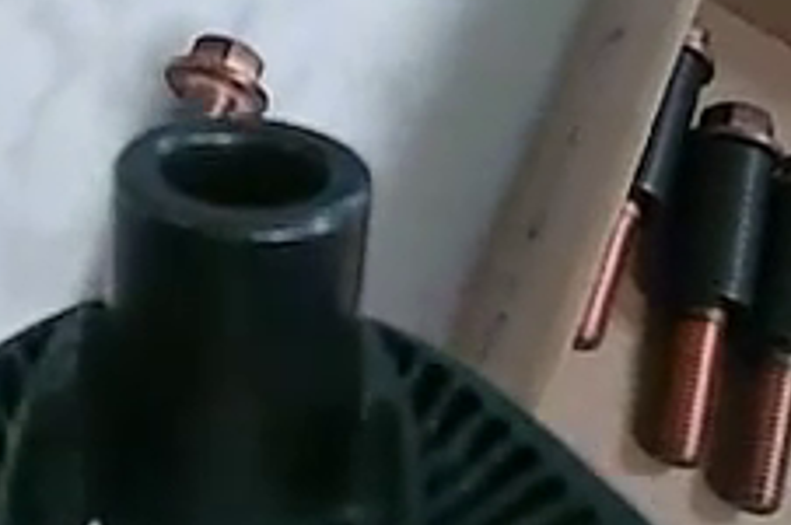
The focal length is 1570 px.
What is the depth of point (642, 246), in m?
0.339
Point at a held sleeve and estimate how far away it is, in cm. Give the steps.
Pixel: (243, 271)
Edge pixels: (79, 378), (369, 369)
Apparent size = sqrt((369 - 79)^2 + (378 - 369)^2) = 290 px
Physical size: about 2.3 cm
Depth = focal length * physical size / apparent size = 1570 * 2.3 / 290 = 12.5 cm
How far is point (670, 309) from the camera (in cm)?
33.7
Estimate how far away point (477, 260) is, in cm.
32.6
